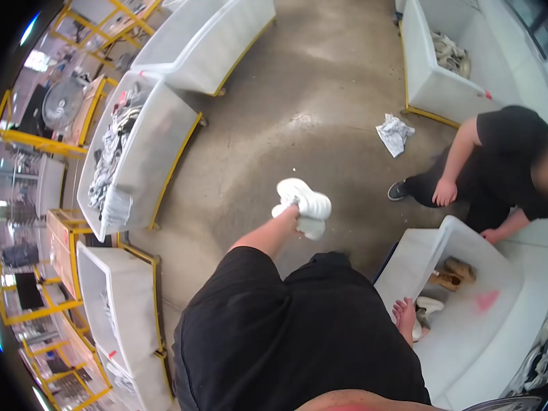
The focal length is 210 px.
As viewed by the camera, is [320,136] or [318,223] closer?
[318,223]

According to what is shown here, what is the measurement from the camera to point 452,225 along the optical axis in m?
0.621

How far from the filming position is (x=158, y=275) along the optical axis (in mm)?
1989

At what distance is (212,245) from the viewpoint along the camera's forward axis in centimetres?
179.0

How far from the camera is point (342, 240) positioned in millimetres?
1521

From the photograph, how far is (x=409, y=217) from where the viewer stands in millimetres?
1345

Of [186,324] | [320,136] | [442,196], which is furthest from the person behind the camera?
[320,136]

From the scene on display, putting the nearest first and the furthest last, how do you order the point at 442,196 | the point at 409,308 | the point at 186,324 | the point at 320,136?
the point at 186,324 → the point at 409,308 → the point at 442,196 → the point at 320,136

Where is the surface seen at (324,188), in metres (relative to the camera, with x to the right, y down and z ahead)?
(0.371, -0.131, 1.525)

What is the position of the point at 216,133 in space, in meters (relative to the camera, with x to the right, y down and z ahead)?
(-0.540, -0.659, 1.818)

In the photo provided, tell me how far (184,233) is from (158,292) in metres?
0.861

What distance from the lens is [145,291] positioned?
1.869m

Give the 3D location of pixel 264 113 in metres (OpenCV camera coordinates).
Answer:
(-0.097, -0.836, 1.774)

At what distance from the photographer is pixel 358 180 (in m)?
1.475

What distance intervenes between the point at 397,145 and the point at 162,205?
2.217m

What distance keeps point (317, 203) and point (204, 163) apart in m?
1.409

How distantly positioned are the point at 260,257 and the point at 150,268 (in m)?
2.069

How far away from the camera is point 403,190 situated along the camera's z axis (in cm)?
133.2

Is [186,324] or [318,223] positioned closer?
[186,324]

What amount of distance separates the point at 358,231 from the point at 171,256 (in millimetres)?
1788

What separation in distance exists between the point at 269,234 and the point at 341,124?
136.6 centimetres

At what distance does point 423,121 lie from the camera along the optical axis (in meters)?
1.302
